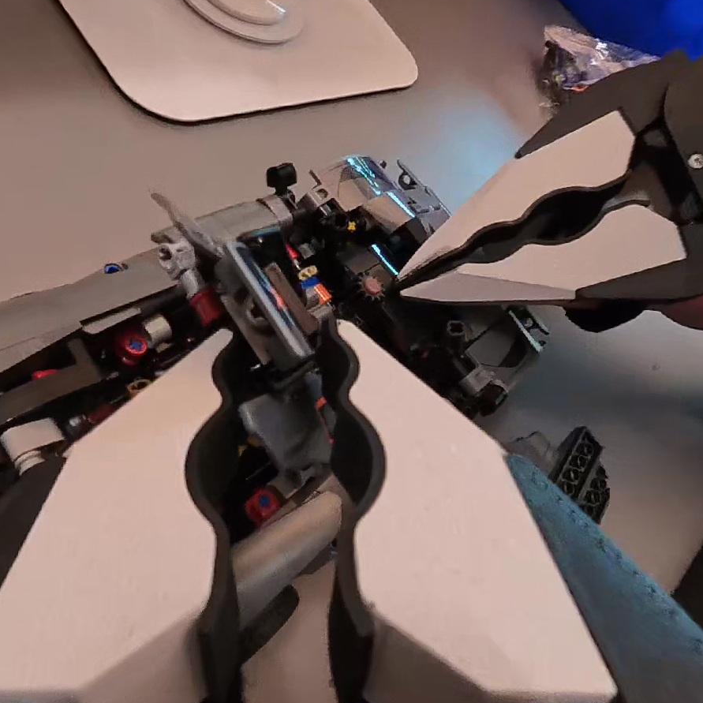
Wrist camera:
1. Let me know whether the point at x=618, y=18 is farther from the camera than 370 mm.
yep
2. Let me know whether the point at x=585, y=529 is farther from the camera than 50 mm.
yep
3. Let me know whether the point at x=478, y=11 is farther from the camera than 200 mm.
yep
